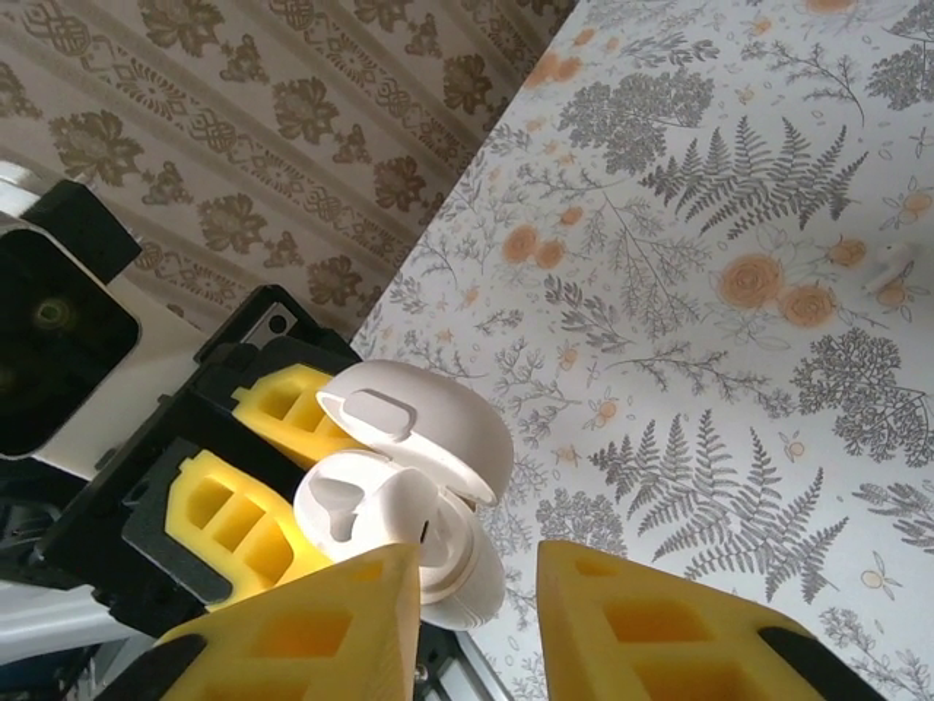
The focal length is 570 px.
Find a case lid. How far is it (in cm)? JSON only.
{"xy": [413, 415], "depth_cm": 9.9}
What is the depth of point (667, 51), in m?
0.506
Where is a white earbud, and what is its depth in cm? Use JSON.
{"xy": [896, 256], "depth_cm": 32.9}
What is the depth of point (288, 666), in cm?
5.8
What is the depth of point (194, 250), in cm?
59.6
